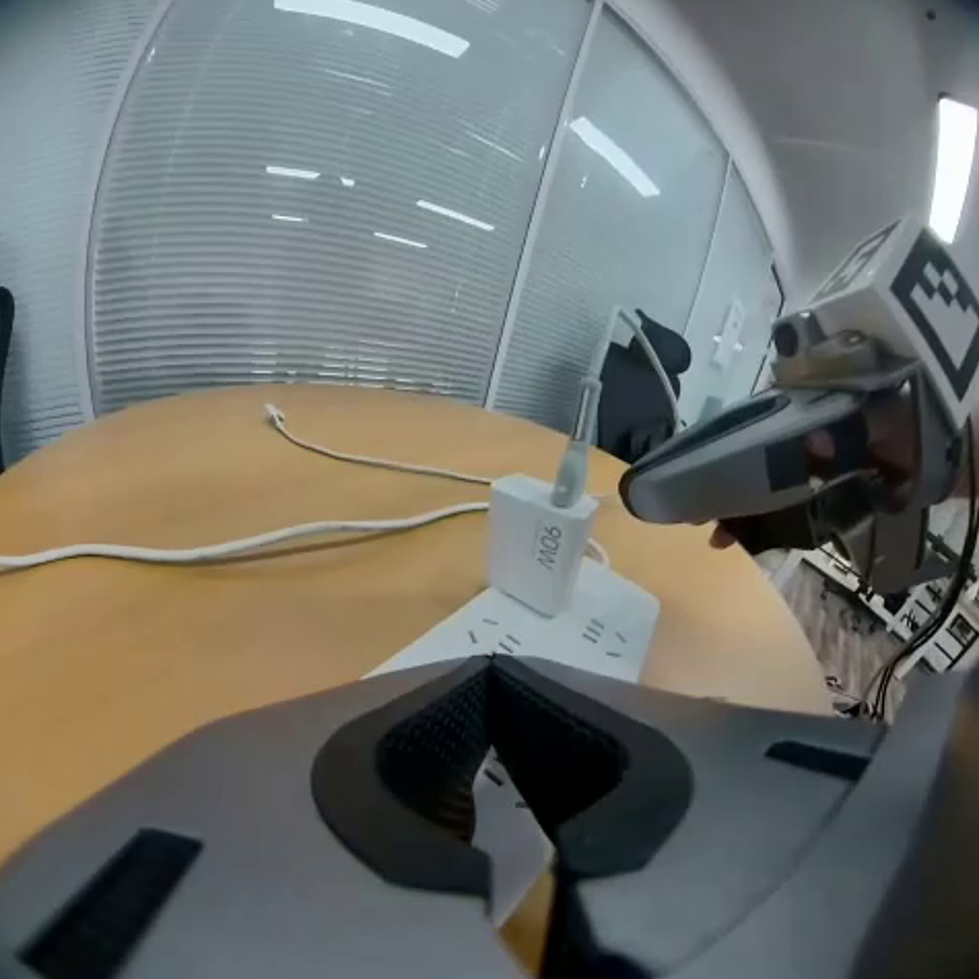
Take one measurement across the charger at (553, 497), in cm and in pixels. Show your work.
True span ≈ 4.8 cm
Endpoints: (492, 495), (595, 499)
Span in the image = sqrt((595 - 492)^2 + (499 - 495)^2) = 103 px
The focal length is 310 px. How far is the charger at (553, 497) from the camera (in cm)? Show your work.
Distance = focal length * true span / span in the image = 310 * 4.8 / 103 = 14.4 cm
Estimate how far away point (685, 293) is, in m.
1.177
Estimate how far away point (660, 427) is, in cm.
95.7
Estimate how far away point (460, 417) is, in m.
0.633
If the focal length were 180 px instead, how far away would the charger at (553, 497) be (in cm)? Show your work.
Distance = focal length * true span / span in the image = 180 * 4.8 / 103 = 8.4 cm
